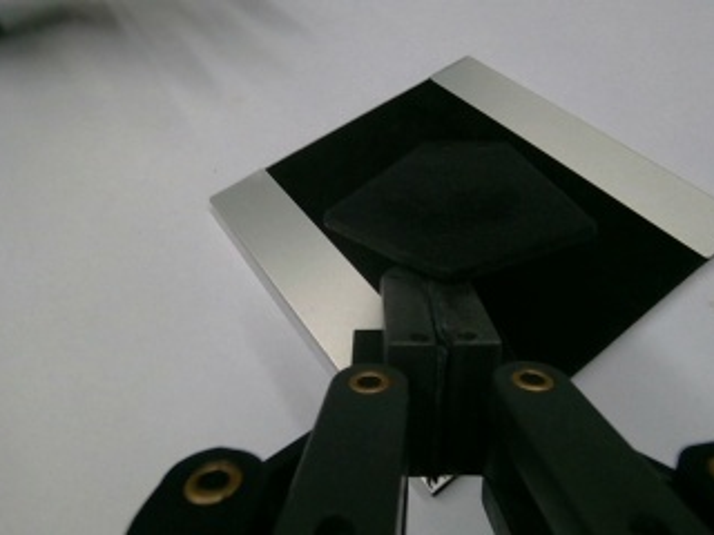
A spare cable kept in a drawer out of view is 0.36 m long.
hey which is further back, the square plate at (275, 224) or pixel (672, 438) -> square plate at (275, 224)
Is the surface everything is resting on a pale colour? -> Yes, the surface is pale.
Find the distance between pixel (188, 337) and the camera. Give it in centimetres. A rough figure will do. Number only. -> 19
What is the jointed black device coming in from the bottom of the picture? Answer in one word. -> Gripper
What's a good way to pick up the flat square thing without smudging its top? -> Hold it by its edges
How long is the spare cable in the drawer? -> 0.36 m
Does pixel (239, 288) appear deeper in the image than pixel (411, 353)? (Y/N) -> Y
